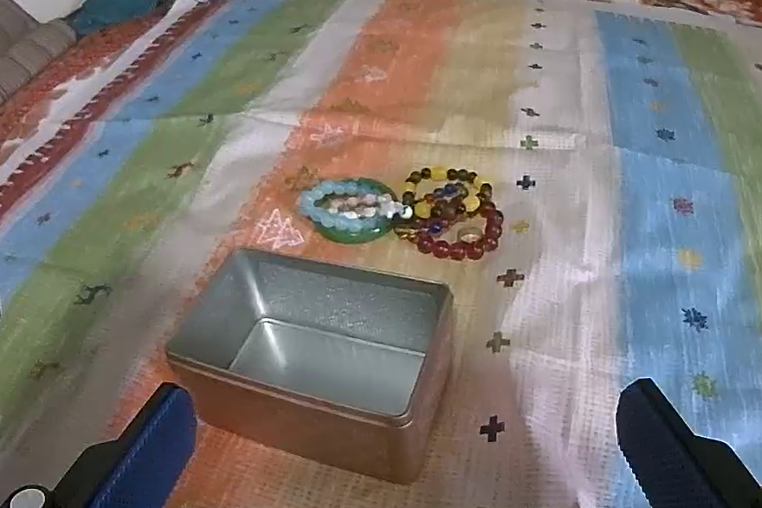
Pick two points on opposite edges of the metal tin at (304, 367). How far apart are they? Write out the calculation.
Real span ~ 11.2 cm
Edges: (283, 450), (331, 264)
Apparent span = sqrt((331 - 283)**2 + (450 - 264)**2) = 192 px
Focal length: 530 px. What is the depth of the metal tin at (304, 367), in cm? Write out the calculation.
Depth = focal length * real span / apparent span = 530 * 11.2 / 192 = 30.9 cm
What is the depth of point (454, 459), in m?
0.280
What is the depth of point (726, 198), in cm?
42.1
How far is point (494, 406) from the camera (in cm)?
29.7
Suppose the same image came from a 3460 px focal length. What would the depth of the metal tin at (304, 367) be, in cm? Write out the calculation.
Depth = focal length * real span / apparent span = 3460 * 11.2 / 192 = 201.8 cm
